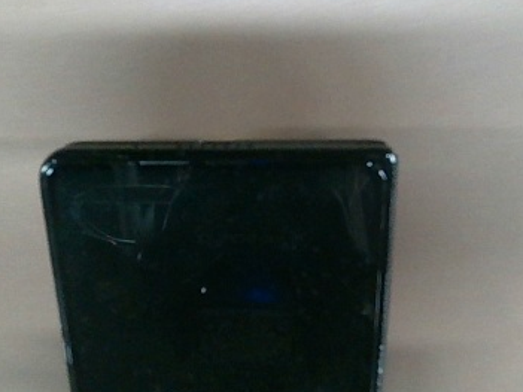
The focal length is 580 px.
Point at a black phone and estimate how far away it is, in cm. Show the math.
Position in the image: (219, 267)
Edges: (69, 365), (380, 365)
Size in the image = 380 - 69 = 311 px
Physical size: about 7.0 cm
Distance = focal length * physical size / size in the image = 580 * 7.0 / 311 = 13.1 cm
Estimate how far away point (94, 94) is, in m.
0.152
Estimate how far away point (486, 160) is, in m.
0.154
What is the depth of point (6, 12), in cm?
14.6
